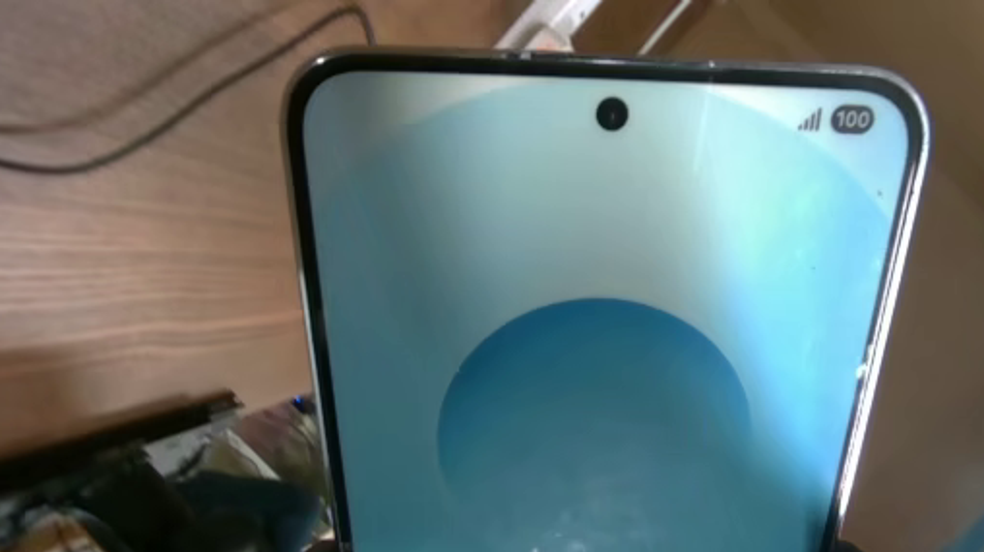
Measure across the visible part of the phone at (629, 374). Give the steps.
Physical span ~ 7.0 cm
Opposite edges: (314, 374), (874, 374)
Span in pixels = 874 - 314 = 560 px
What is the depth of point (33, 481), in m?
0.429
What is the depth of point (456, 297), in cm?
7.4
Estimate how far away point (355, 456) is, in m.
0.080
